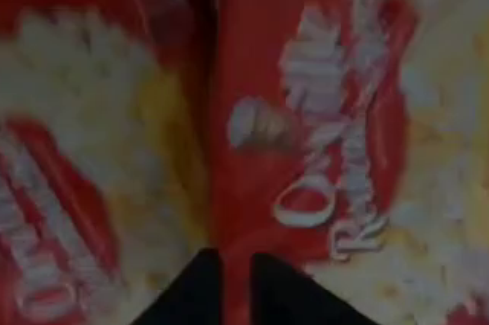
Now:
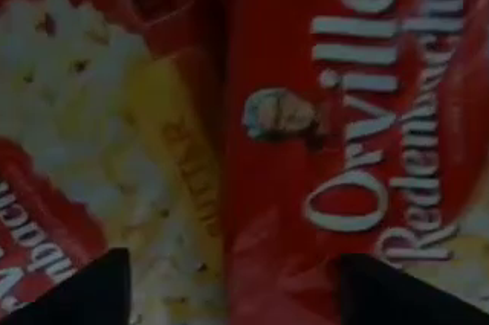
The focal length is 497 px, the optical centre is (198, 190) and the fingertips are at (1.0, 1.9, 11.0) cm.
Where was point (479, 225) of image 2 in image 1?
[400, 218]
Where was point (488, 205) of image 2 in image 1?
[406, 201]
